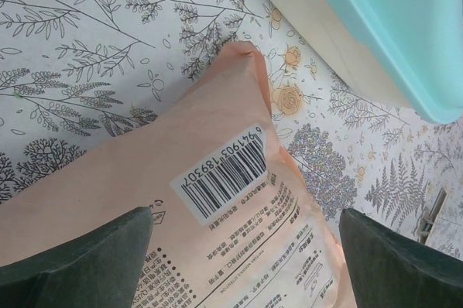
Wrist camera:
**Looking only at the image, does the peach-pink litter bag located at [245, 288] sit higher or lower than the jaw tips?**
lower

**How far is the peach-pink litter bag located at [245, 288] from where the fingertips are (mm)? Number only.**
77

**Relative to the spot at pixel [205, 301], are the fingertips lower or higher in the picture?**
higher

